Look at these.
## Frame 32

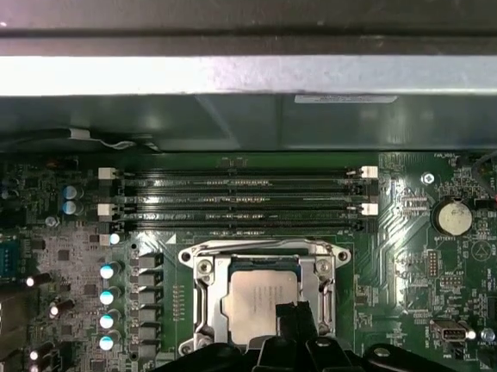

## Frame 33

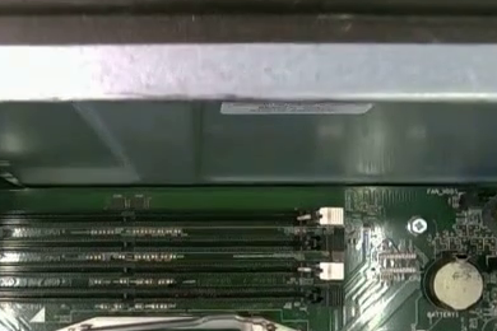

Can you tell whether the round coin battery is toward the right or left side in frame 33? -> right
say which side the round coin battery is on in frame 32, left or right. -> right
